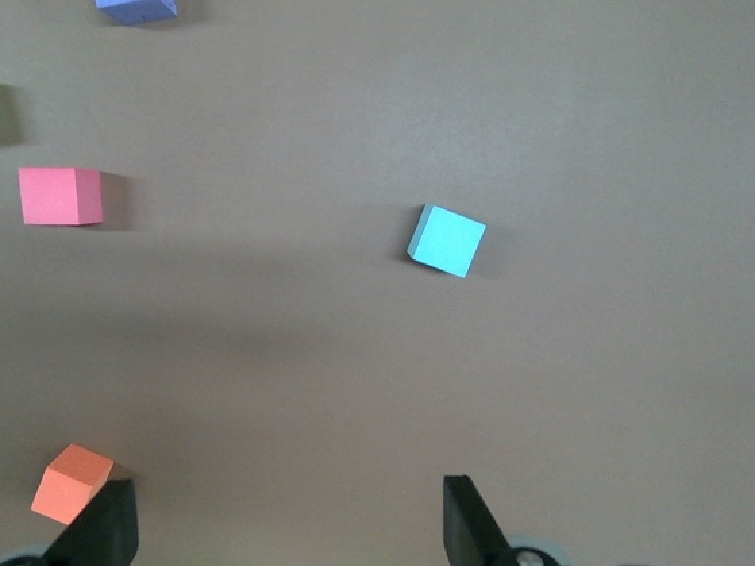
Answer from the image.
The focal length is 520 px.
- how much do we shift the wrist sideways to center the fingers on the light blue cube at (447, 239)
Answer in mm.
- Approximately 140 millimeters right.
- Q: Based on the wrist camera image, which vertical direction must the end effector shift to point directly at the light blue cube at (447, 239)?
- Needs to go up.
- how far ahead along the gripper direction is the light blue cube at (447, 239)
Answer in mm.
- Around 384 millimeters to go.
